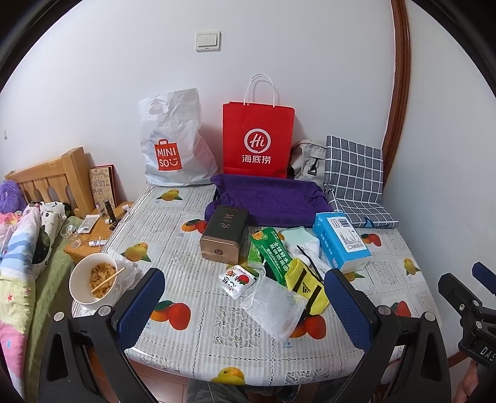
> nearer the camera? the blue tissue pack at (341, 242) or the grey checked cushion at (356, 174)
The blue tissue pack is closest.
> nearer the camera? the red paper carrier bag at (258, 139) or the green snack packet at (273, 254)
The green snack packet is closest.
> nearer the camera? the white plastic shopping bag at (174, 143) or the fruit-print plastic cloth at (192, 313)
The fruit-print plastic cloth is closest.
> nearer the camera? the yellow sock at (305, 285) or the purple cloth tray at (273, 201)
The yellow sock is closest.
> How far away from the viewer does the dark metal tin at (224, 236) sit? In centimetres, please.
37.4 cm from the camera.
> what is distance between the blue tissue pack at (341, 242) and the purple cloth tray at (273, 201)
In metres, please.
Best guess: 0.258 m.
